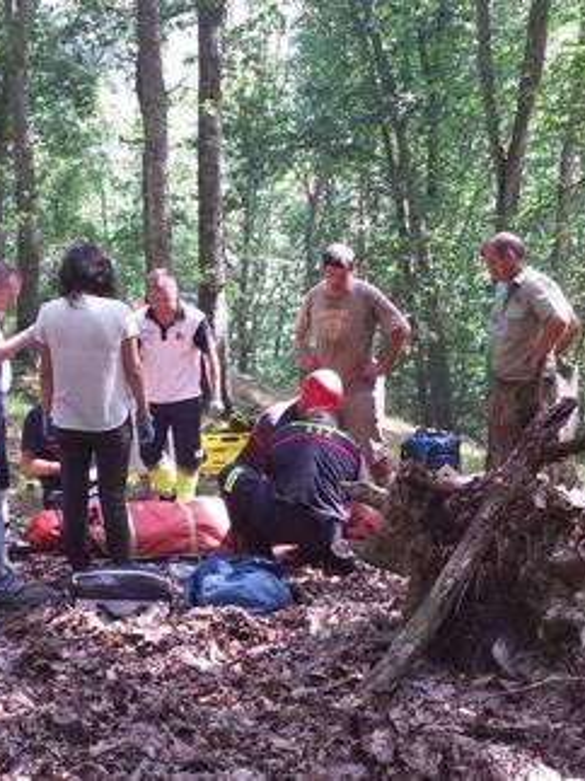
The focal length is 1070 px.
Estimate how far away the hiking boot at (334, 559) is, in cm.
643.8
